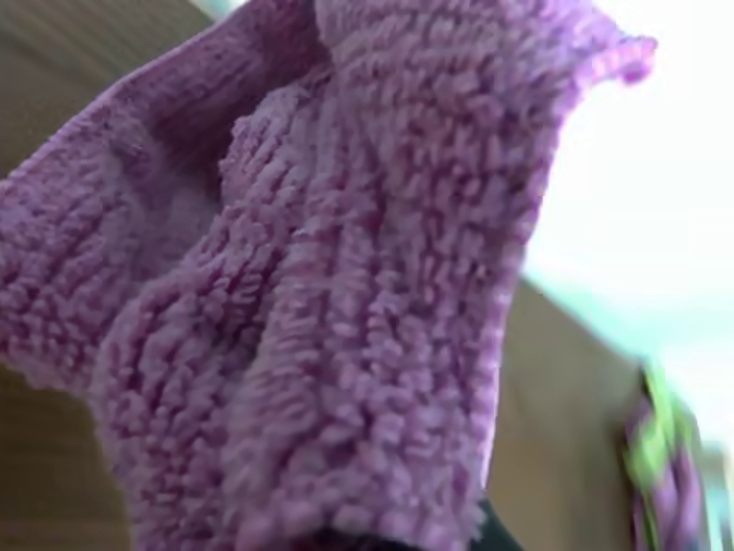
**Question:** Camera distance of pixel (623, 208)?
1. 1239 mm
2. 701 mm
3. 397 mm
4. 2189 mm
**Answer:** 3

**Question:** Need to know the nearer one: pixel (583, 211) or pixel (600, 303).
1. pixel (600, 303)
2. pixel (583, 211)
**Answer:** 2

**Question:** Now determine: pixel (100, 481) or pixel (574, 447), which is farther from the camera?
1. pixel (100, 481)
2. pixel (574, 447)
**Answer:** 2

